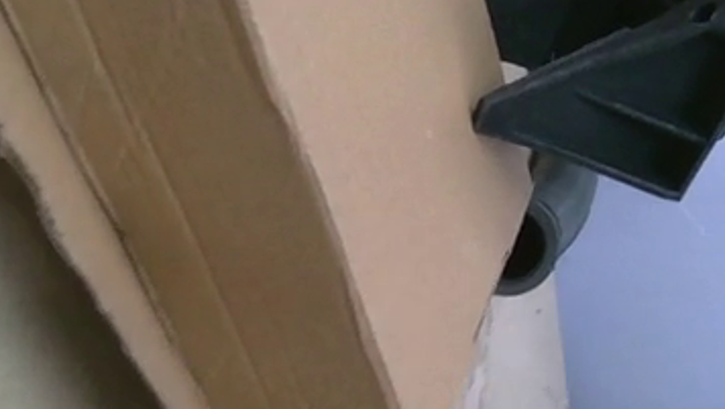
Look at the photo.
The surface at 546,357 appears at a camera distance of 613 mm.
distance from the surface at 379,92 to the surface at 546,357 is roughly 415 mm
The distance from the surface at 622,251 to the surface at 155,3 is 574 mm.
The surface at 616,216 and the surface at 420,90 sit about 473 mm from each other.
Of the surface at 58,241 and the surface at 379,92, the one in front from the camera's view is the surface at 58,241.
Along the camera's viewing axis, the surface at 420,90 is 271 mm out.
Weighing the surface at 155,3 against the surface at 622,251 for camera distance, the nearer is the surface at 155,3.
